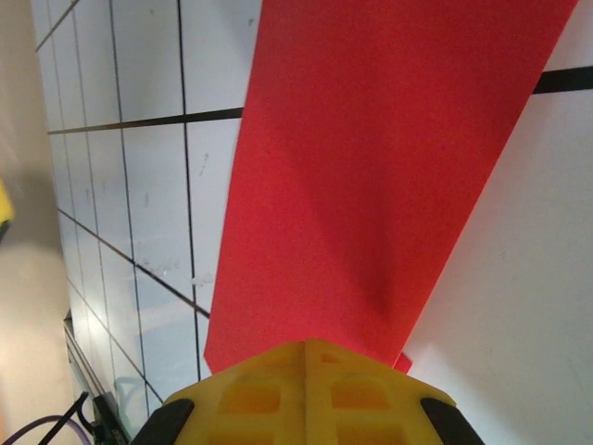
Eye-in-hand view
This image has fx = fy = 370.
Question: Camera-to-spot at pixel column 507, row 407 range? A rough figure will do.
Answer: 3 inches.

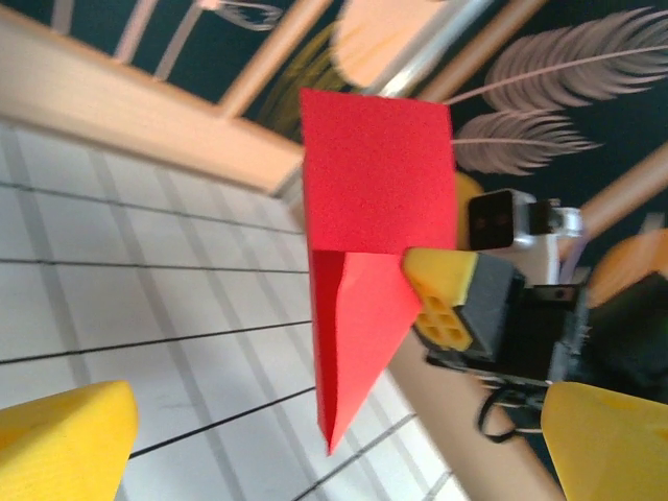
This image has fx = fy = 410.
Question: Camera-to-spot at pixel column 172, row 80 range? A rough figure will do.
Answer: 23 inches.

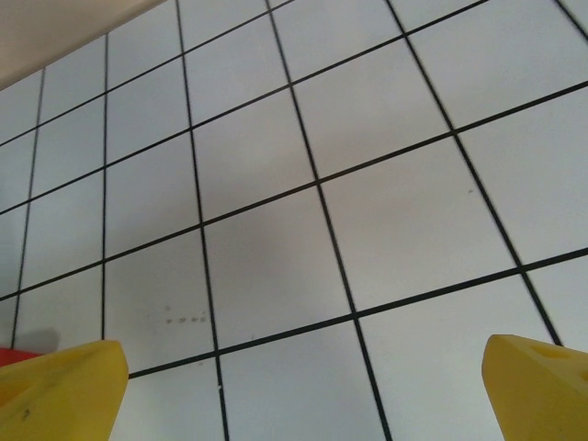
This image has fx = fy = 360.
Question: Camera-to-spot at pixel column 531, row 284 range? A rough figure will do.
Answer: 8 inches.

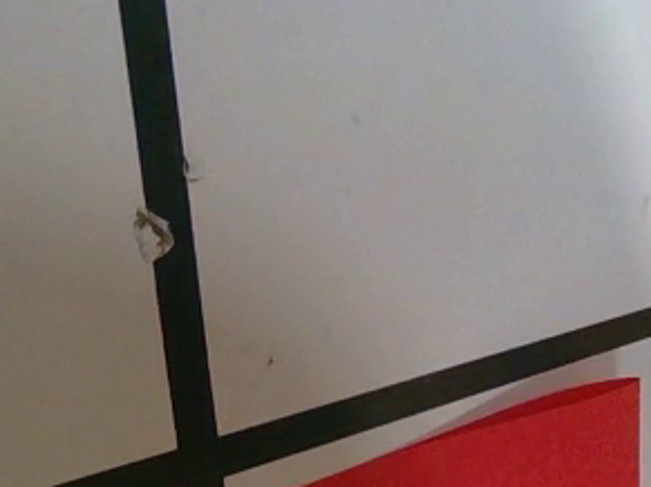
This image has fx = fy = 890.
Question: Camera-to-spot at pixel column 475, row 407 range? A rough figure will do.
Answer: 4 inches.

